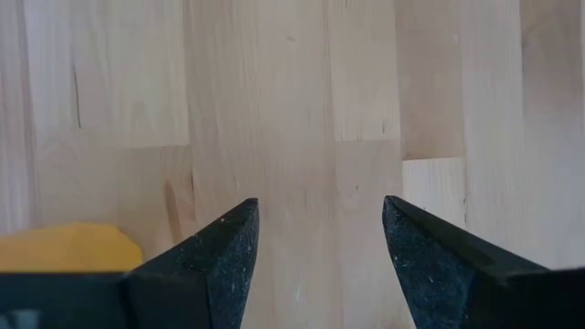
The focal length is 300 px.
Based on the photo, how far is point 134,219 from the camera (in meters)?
0.19

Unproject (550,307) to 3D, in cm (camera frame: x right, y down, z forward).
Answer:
(3.8, 2.1, 4.4)

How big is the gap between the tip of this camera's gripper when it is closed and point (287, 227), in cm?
9.3

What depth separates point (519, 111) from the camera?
0.697 feet

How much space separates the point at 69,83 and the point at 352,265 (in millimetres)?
216

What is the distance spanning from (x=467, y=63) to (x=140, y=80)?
0.22 metres

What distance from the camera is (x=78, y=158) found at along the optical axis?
0.18 m

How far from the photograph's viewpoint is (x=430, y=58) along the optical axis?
20.5cm

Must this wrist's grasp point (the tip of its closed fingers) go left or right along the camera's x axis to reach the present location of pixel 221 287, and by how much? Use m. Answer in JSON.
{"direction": "left", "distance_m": 0.027}

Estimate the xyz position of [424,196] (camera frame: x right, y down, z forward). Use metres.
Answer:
(0.092, 0.022, 0.207)

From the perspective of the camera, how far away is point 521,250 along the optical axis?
215 millimetres

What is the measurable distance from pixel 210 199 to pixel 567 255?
10.27 inches

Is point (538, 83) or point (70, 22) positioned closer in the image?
point (70, 22)

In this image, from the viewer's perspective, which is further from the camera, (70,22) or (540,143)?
(540,143)

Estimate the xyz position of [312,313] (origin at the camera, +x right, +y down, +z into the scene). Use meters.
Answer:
(0.014, 0.101, 0.201)

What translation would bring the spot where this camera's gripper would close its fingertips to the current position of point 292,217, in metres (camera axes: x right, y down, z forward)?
(-0.010, 0.017, 0.089)

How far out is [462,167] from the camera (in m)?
0.21

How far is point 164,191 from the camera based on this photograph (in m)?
0.19

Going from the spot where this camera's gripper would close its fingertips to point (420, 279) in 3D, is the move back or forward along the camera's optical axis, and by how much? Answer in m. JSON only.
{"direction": "back", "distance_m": 0.027}

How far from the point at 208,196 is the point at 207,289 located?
0.14 meters

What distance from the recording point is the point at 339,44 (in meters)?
0.20

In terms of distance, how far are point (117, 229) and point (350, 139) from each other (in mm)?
161

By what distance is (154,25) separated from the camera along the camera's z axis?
0.19m

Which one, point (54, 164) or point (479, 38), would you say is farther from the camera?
point (479, 38)
